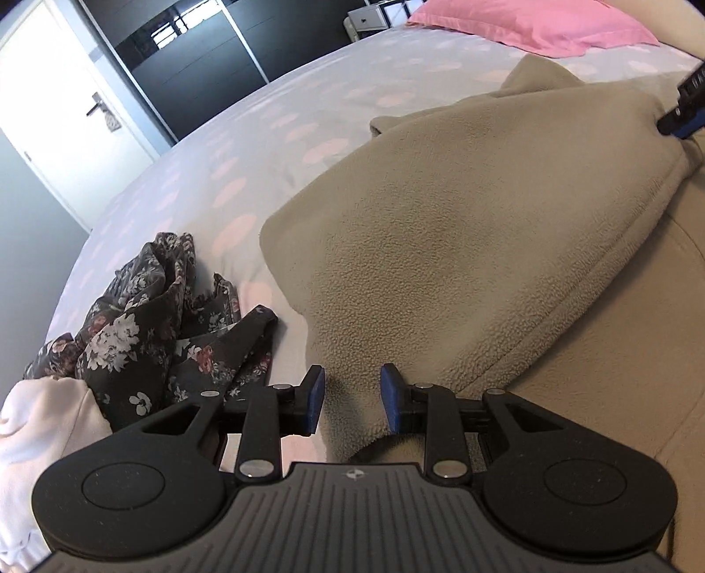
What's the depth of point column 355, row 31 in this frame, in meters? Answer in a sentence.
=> The distance from the camera to point column 355, row 31 is 1.53 m.
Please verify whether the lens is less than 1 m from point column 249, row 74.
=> no
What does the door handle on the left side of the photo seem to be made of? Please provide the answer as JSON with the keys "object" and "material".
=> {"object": "door handle", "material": "metal"}
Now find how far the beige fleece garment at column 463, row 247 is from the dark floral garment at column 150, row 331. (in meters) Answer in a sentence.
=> The estimated distance from the beige fleece garment at column 463, row 247 to the dark floral garment at column 150, row 331 is 0.22 m.
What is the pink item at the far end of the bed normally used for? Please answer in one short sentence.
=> It is a pillow, which is normally used to support the head while resting or sleeping.
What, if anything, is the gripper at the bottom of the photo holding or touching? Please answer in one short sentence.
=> The gripper's fingers are at the near edge of the beige fleece fabric and appear to be touching it.
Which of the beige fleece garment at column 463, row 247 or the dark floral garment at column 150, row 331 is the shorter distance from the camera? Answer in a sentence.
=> Of the two, the beige fleece garment at column 463, row 247 and the dark floral garment at column 150, row 331, the one nearest the camera is the beige fleece garment.
